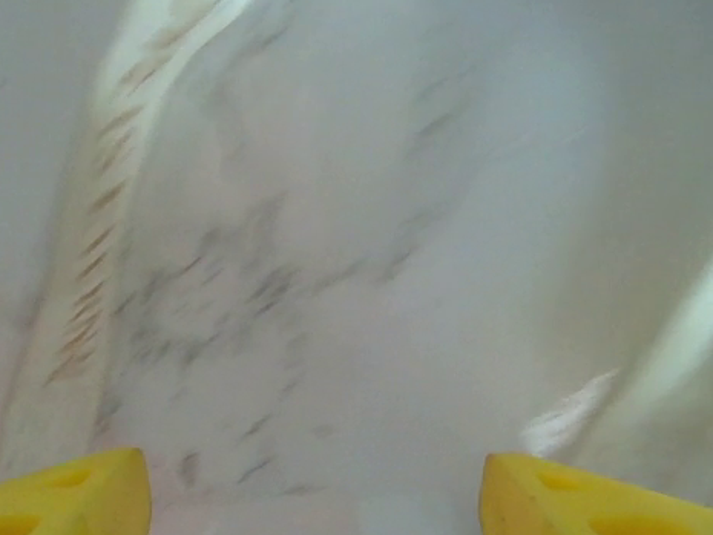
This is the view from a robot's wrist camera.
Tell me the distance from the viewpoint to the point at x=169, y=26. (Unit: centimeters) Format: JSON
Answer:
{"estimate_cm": 9.6}
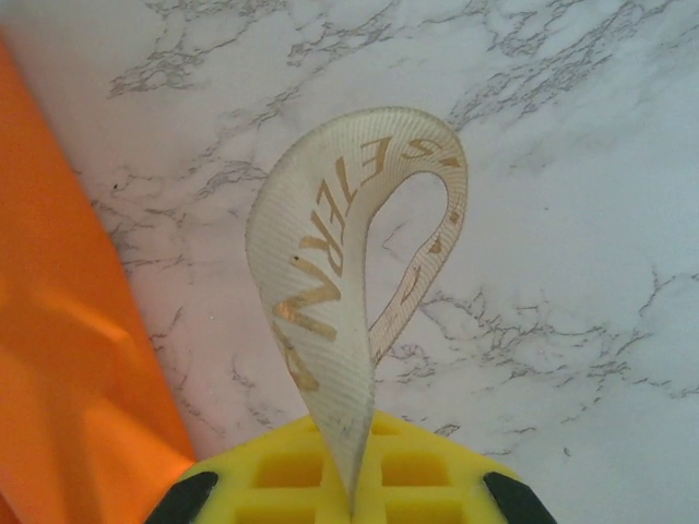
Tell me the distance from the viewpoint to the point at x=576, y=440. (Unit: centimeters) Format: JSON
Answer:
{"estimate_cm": 17.1}
